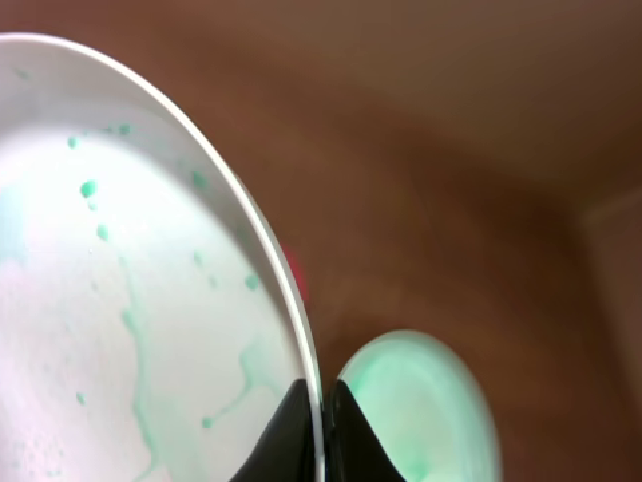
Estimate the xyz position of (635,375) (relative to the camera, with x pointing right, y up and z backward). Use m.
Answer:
(0.470, -0.201, -0.644)

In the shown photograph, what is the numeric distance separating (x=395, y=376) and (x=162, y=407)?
29.0 cm

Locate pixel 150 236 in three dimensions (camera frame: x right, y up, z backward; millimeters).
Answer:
(-51, 1, -130)

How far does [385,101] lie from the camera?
0.608m

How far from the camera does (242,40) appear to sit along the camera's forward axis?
501 millimetres

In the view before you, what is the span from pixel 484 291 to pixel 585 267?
32.4 cm

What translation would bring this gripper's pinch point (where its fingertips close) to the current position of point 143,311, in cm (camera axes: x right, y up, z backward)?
(-5.3, 1.3, -3.7)

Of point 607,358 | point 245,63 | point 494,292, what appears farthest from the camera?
point 607,358

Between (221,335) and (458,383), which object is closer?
(221,335)

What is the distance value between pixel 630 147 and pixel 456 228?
35.3 centimetres

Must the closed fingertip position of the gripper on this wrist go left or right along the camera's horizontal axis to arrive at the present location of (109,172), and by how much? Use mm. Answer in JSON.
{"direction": "left", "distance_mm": 64}

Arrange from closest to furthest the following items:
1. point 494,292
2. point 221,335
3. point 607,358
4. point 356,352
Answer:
point 221,335 → point 356,352 → point 494,292 → point 607,358

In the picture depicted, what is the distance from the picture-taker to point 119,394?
13.3cm

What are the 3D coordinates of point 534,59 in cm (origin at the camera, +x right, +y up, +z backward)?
(27.3, 23.2, -55.2)

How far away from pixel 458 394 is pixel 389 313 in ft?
0.341

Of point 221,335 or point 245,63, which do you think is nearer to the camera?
point 221,335

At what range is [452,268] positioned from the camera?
0.534m

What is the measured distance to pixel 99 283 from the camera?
0.444 ft

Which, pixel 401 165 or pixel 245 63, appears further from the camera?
pixel 401 165

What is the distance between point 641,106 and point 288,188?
1.776 feet

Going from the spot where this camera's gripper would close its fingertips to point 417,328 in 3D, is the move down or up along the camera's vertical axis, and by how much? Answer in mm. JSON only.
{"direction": "down", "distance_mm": 56}

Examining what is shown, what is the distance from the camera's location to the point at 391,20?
20.00 inches

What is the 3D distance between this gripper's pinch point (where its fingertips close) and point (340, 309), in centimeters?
30.7

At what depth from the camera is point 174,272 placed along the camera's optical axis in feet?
0.424

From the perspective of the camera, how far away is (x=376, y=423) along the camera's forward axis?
358mm

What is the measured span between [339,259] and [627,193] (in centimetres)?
59.9

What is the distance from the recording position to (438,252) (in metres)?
0.532
